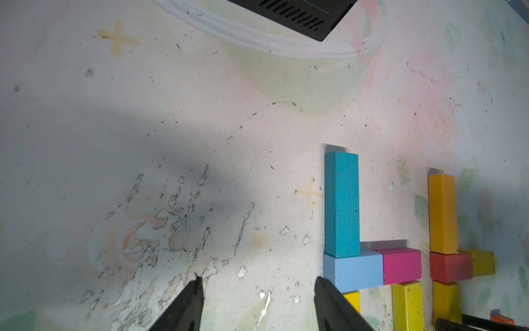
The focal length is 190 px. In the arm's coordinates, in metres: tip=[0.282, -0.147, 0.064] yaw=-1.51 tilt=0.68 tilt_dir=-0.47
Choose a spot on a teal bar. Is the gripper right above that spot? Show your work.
Teal bar: pixel (342, 203)
Going straight down, the gripper lands at: (234, 249)
Offset right in the image ≈ 0.094 m
Offset up in the image ≈ 0.032 m
Image right, in the arm's axes = (cos(yaw), sin(yaw)) = (cos(-1.51), sin(-1.51)) = (0.061, -0.998)
Image up, in the arm's axes = (-sin(yaw), cos(yaw)) = (0.998, 0.061)
Move = offset right × image right + offset up × image up = 0.094 × (0.061, -0.998) + 0.032 × (0.998, 0.061) = (0.038, -0.092) m
Goal = tip + move = (0.282, -0.147) + (0.038, -0.092) = (0.320, -0.239) m
Length of the move = √(0.038² + (-0.092)²) = 0.100 m
Lined up (within 0.02 m)? 0.100 ≥ 0.02, so no
